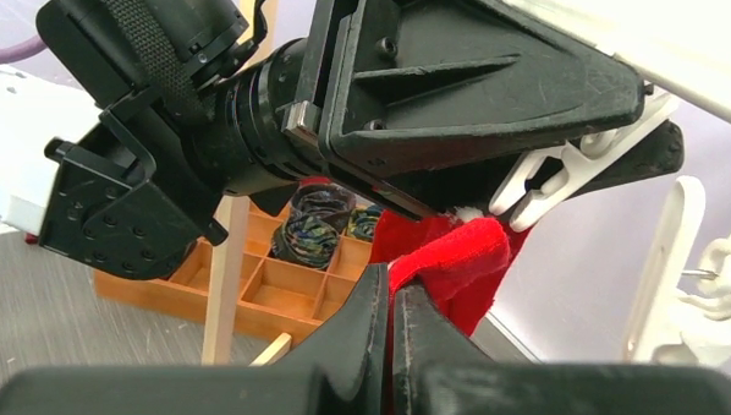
Prompt: What is the depth value of pixel (597, 328)?
Response: 619 millimetres.

Prompt: Pixel (287, 212) or pixel (168, 293), farther from camera?
Response: Pixel (287, 212).

Prompt: Is it the case that pixel (648, 403) is closer to the camera than pixel (163, 76)? Yes or no?
Response: Yes.

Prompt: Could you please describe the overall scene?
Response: A black robotic arm extends across the upper part of the view, with its gripper beside a white plastic clip, while the jaws of a second gripper in the foreground hold red fabric. Behind them, a wooden box divided into compartments rests on a grey surface and contains some dark, patterned fabric. A pale wall and further white clip parts appear on the right.

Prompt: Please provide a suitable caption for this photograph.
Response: Two robotic grippers handle a piece of red fabric beside white plastic clips.

Prompt: Report the depth value at the red sock @ (456, 263).
Response: 126 millimetres.

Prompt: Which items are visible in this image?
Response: The image shows black robotic grippers, a red cloth item, white plastic clips, a compartmented wooden box holding rolled fabric, and a pale wooden post.

